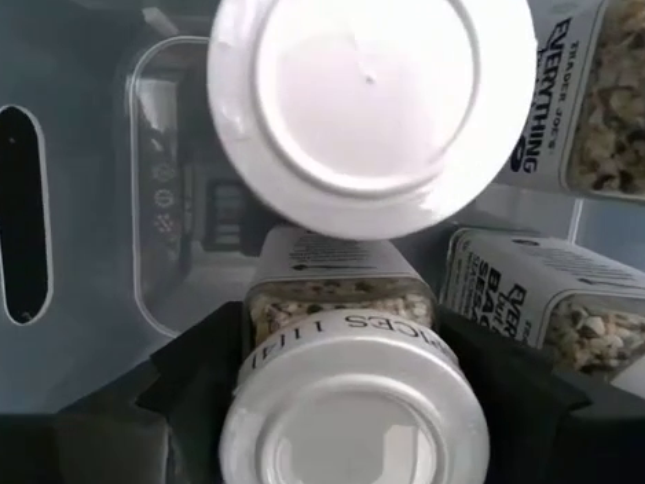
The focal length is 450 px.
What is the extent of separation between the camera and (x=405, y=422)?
72 millimetres

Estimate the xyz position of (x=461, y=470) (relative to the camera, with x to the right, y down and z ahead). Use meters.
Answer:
(0.023, 0.038, 0.074)

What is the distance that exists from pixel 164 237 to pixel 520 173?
12.8 cm

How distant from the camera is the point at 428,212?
64 mm

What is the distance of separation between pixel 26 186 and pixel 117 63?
2.30 inches

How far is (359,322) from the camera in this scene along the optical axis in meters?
0.075

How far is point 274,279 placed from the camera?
0.098 meters

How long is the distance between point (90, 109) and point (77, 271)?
5.3cm

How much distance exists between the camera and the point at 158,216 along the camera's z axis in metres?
0.172

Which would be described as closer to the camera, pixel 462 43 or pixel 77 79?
pixel 462 43

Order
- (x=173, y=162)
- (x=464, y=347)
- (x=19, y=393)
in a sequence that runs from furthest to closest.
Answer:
1. (x=173, y=162)
2. (x=19, y=393)
3. (x=464, y=347)

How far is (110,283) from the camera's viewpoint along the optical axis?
16.0 centimetres

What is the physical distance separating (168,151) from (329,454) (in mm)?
131

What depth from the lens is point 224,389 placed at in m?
0.083

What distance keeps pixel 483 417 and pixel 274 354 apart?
3.5 cm

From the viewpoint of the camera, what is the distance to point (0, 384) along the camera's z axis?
0.348ft

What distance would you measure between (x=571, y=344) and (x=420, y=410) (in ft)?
0.155

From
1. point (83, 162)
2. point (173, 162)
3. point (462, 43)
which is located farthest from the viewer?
point (173, 162)

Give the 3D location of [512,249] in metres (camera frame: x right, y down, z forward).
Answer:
(0.058, 0.002, 0.140)

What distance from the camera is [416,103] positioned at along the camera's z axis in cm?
6.1

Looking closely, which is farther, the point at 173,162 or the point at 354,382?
the point at 173,162

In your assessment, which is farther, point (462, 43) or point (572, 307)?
point (572, 307)

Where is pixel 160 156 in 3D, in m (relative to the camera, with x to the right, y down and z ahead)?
(-0.062, -0.033, 0.166)
